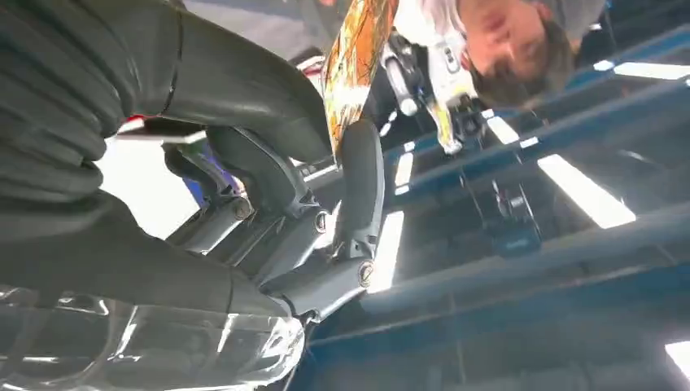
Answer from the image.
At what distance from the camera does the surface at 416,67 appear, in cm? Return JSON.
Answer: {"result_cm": 187.8}
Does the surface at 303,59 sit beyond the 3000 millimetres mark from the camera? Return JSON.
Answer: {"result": true}
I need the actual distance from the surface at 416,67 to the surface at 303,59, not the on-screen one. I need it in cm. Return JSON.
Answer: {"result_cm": 493.2}
